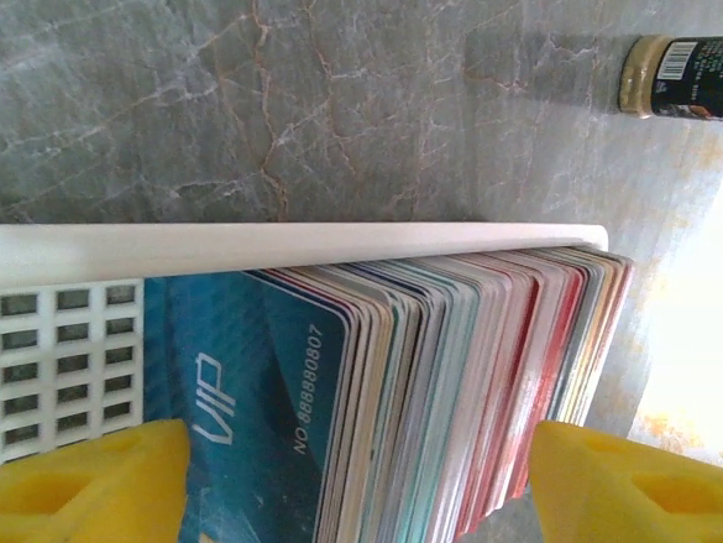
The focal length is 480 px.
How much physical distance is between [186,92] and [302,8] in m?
0.036

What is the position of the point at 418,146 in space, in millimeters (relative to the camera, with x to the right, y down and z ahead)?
(19, -41, 158)

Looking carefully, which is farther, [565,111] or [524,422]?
[565,111]

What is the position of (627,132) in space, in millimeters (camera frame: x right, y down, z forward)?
(146, -76, 263)

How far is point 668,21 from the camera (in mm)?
250

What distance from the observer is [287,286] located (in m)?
0.084

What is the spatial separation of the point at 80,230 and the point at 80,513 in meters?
0.036

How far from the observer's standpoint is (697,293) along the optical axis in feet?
1.572

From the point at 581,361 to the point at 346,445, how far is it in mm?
107

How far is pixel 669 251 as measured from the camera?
403mm

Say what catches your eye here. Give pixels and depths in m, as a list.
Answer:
- credit cards [454, 391]: 0.111 m
- white perforated tray [270, 243]: 0.081 m

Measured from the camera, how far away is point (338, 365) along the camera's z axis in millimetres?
82

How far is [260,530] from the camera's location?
0.101m

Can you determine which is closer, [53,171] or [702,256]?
[53,171]

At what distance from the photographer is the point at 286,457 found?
0.092 m

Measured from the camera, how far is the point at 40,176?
0.300 feet

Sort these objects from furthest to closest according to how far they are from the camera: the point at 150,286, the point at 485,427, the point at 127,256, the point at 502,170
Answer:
the point at 502,170, the point at 485,427, the point at 150,286, the point at 127,256

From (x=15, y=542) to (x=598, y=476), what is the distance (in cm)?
7.7
